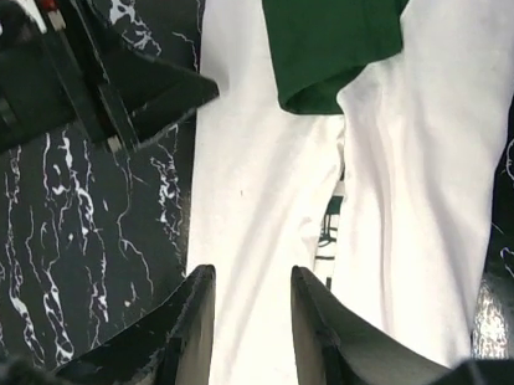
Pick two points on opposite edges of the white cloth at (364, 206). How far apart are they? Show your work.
Real span ≈ 22.2 cm
Endpoints: (193, 194), (489, 215)
Apparent span = sqrt((489 - 193)^2 + (215 - 194)^2) = 297 px
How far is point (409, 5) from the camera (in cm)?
30.6
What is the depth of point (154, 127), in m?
0.335
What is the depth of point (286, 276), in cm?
37.8
